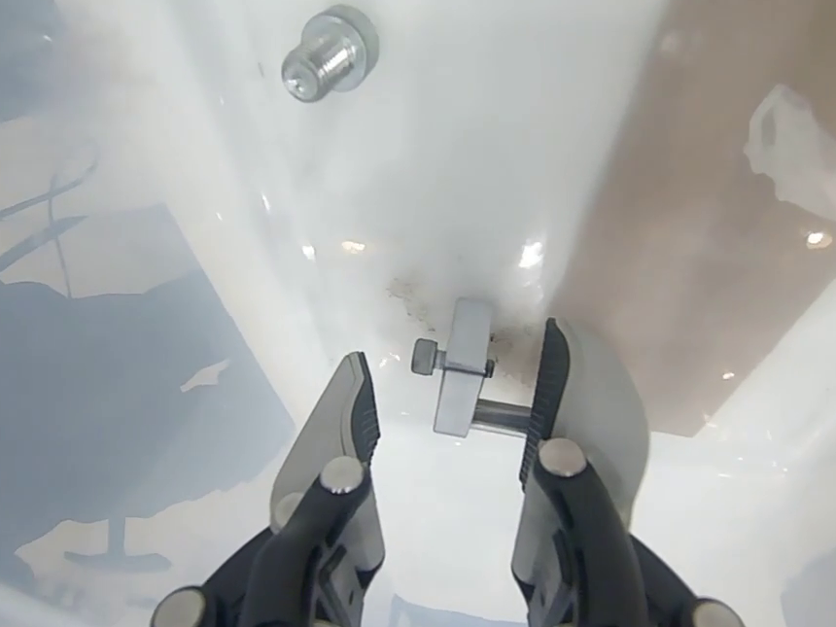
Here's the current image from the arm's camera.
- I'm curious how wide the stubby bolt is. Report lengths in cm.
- 1.3 cm
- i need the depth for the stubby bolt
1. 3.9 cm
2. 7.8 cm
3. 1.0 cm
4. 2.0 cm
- 2. 7.8 cm
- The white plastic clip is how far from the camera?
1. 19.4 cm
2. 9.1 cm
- 2. 9.1 cm
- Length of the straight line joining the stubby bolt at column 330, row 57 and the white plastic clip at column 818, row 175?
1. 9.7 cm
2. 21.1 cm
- 1. 9.7 cm
